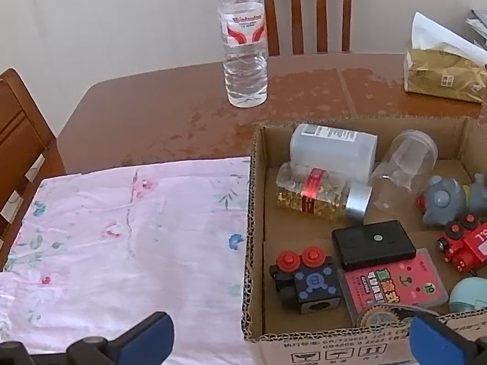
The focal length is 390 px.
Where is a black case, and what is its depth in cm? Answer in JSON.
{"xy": [367, 245], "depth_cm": 33.7}
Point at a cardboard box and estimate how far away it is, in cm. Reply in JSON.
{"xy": [321, 341], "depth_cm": 24.4}
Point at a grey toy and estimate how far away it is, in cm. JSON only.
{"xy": [447, 201], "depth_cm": 34.7}
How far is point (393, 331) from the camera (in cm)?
24.3
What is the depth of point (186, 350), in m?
0.310
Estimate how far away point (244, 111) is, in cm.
55.0
